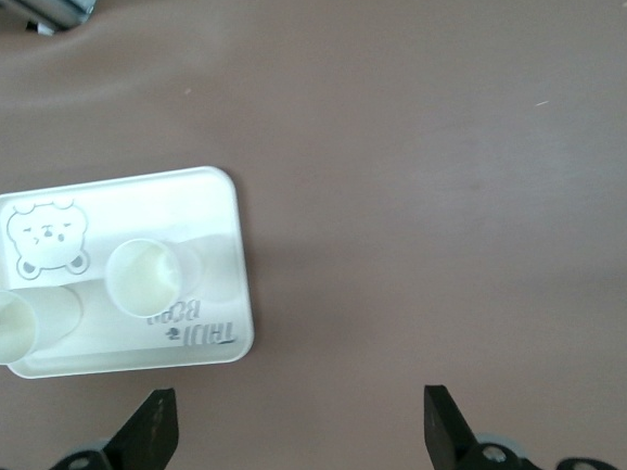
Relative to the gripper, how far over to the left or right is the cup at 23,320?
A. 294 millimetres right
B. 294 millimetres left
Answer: B
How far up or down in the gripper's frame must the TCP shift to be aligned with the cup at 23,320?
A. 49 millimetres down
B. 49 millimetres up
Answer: A
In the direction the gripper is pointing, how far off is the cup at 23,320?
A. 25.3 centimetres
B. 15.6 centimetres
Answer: A
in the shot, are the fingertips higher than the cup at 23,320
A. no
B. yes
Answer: A
